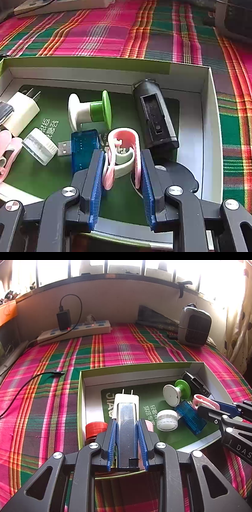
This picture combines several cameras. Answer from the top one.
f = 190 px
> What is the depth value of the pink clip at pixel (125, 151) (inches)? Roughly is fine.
Approx. 5 inches.
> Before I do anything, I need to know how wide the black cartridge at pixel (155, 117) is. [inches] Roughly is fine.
Approx. 1 inch.
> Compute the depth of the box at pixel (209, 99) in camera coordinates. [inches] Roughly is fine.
Approx. 6 inches.
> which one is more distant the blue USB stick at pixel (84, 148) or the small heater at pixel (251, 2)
The small heater.
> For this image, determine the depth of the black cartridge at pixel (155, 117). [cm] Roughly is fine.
Approx. 14 centimetres.
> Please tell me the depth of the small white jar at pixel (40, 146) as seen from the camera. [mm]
Approx. 131 millimetres.
